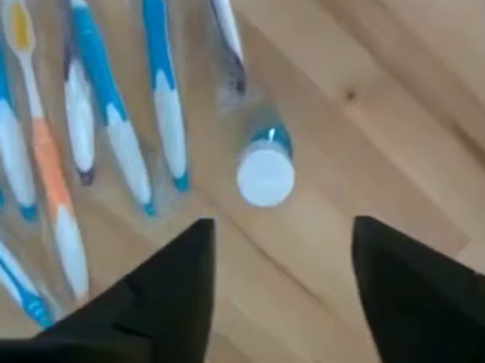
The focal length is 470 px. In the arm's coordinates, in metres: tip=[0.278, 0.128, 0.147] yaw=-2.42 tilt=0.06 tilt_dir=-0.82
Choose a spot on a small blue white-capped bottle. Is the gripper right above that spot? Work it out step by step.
Small blue white-capped bottle: pixel (266, 172)
Spot straight below the gripper: (277, 157)
Gap right in the picture: about -0.004 m
Gap up in the picture: about -0.006 m
Picture right, in the arm's axes = (cos(yaw), sin(yaw)) = (cos(-2.42), sin(-2.42)) = (-0.751, -0.661)
Picture up, in the arm's axes = (-sin(yaw), cos(yaw)) = (0.661, -0.751)
Move = gap right * picture right + gap up * picture up = -0.004 * (-0.751, -0.661) + (-0.006) * (0.661, -0.751) = (-0.001, 0.007) m
Goal = tip + move = (0.278, 0.128) + (-0.001, 0.007) = (0.277, 0.135) m
Length of the move = sqrt((-0.001)^2 + 0.007^2) = 0.007 m
Lined up (within 0.02 m)? 0.007 < 0.02, so yes
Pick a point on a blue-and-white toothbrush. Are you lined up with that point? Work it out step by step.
Blue-and-white toothbrush: pixel (168, 104)
Spot straight below the gripper: (277, 157)
Gap right in the picture: about -0.056 m
Gap up in the picture: about 0.005 m
Picture right, in the arm's axes = (cos(yaw), sin(yaw)) = (cos(-2.42), sin(-2.42)) = (-0.751, -0.661)
Picture up, in the arm's axes = (-sin(yaw), cos(yaw)) = (0.661, -0.751)
Move = gap right * picture right + gap up * picture up = -0.056 * (-0.751, -0.661) + 0.005 * (0.661, -0.751) = (0.045, 0.033) m
Goal = tip + move = (0.278, 0.128) + (0.045, 0.033) = (0.323, 0.161) m
Length of the move = sqrt(0.045^2 + 0.033^2) = 0.056 m
Lined up (within 0.02 m)? 0.056 >= 0.02, so no
